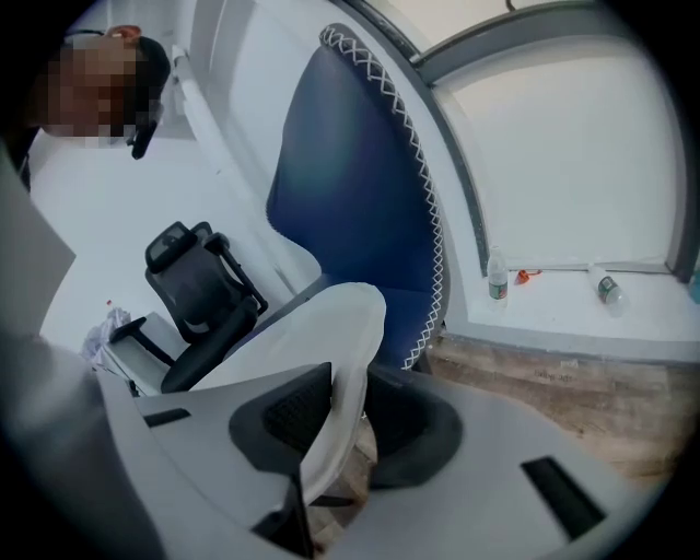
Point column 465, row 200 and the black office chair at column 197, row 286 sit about 1288 millimeters from each other.
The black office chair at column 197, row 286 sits 713 millimeters from the camera.
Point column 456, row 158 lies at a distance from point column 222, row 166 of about 915 millimeters.
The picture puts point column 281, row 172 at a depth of 329 millimeters.
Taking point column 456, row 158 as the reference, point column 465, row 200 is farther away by 64 millimeters.
